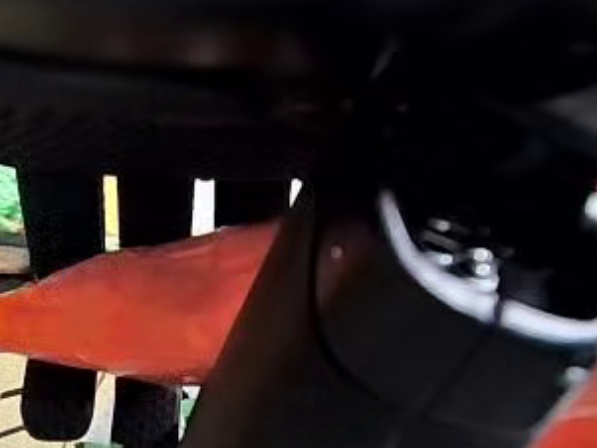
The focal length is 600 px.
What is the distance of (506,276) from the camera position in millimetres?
57

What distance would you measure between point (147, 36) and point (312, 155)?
2.6 cm

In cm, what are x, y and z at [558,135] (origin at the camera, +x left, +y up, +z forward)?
(-2.4, 0.8, 6.1)

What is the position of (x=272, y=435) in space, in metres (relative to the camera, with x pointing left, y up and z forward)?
(0.002, -0.021, 0.056)

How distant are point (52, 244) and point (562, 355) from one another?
0.356ft

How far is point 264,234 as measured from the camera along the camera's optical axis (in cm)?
10.0

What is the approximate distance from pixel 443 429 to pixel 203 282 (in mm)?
55

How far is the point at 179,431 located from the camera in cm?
13.3

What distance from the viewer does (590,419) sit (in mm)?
117

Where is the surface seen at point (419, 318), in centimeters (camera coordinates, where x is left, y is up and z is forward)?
(-1.0, -0.8, 4.8)

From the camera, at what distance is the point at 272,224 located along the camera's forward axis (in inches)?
4.11

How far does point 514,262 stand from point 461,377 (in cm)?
1.5

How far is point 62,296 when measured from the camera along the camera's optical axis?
4.16 inches

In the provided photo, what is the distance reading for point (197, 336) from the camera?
0.096 meters

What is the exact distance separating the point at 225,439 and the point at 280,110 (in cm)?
3.4

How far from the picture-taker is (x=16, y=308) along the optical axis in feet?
0.358

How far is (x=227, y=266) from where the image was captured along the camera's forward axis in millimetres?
98
